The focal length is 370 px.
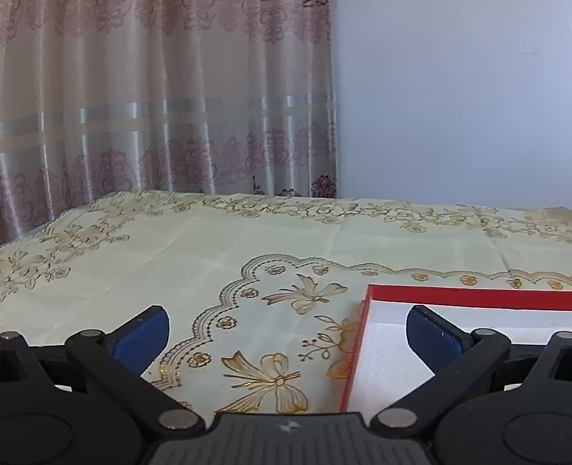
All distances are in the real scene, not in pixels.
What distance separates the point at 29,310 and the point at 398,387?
0.342m

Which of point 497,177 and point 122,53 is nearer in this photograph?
point 122,53

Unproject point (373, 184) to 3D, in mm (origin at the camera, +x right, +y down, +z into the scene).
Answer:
(306, -168, 1279)

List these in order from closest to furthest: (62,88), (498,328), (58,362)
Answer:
(58,362) < (498,328) < (62,88)

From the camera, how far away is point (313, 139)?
129.7cm

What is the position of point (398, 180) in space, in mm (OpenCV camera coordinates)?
(382, -175, 1219)

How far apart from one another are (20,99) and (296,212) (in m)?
0.602

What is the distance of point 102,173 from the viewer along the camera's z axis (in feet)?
2.646

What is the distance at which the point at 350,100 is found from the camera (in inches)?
48.27

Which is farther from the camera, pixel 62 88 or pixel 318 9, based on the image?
pixel 318 9

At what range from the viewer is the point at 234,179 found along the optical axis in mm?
1034

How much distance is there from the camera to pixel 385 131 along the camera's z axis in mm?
1191

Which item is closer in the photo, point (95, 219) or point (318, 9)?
point (95, 219)

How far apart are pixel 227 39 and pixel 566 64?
98.0 centimetres

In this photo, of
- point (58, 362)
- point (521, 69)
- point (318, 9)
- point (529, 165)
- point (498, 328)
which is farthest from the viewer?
point (318, 9)

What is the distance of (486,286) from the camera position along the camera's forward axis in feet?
1.080

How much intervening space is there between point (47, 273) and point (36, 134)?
40.6 centimetres

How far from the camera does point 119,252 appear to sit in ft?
1.433

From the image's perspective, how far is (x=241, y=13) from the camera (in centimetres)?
90.4

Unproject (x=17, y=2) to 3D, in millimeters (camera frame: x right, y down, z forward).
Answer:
(-559, -467, 507)

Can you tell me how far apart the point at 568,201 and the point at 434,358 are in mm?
1156

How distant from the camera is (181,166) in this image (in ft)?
3.160

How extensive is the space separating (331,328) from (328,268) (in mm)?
102
